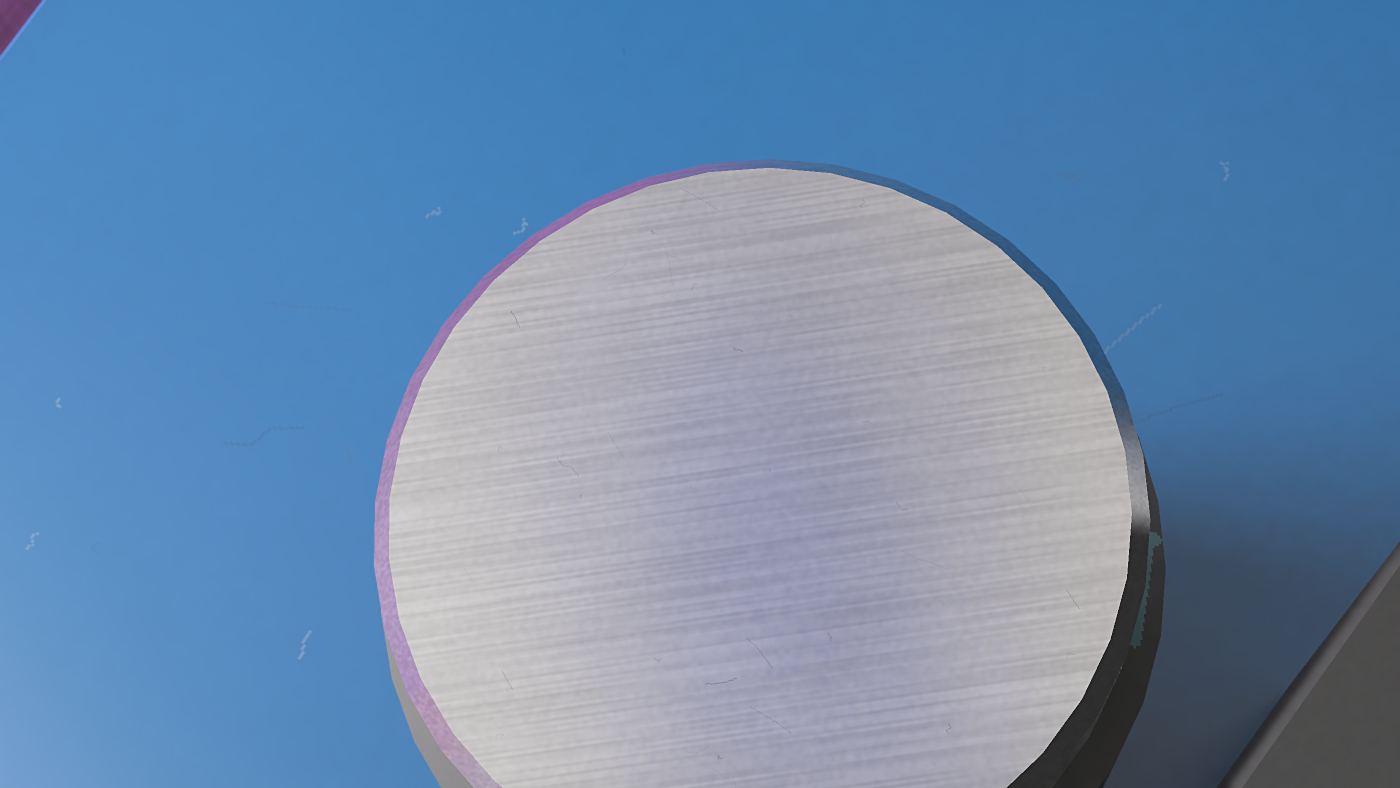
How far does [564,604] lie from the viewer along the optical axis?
0.717 ft

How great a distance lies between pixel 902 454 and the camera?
8.69 inches

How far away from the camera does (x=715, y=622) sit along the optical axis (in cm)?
21.7

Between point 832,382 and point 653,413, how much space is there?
0.019 metres

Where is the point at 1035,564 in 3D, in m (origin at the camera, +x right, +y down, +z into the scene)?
(0.033, 0.017, 0.216)

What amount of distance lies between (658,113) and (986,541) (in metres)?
0.174

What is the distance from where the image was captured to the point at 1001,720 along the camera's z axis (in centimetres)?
21.1

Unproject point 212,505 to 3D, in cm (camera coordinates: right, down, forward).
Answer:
(-8.0, 1.8, 35.8)

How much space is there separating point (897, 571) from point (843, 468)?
1.2 cm

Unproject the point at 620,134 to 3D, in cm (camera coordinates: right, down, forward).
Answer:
(-1.4, -4.5, 37.4)

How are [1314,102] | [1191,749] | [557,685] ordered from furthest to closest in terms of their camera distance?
[1314,102] → [1191,749] → [557,685]

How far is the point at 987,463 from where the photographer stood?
0.220 metres

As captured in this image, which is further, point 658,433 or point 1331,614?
point 1331,614

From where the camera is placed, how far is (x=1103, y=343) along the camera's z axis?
13.92 inches

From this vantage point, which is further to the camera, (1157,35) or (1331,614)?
(1157,35)

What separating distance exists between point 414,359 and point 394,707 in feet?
0.192

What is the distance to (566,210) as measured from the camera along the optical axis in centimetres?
37.0

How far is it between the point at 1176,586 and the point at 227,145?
0.583 ft

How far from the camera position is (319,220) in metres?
0.374

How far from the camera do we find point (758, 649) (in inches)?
8.47

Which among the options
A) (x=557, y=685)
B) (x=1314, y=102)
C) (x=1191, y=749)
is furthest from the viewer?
(x=1314, y=102)

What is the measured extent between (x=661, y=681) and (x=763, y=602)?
0.013 metres
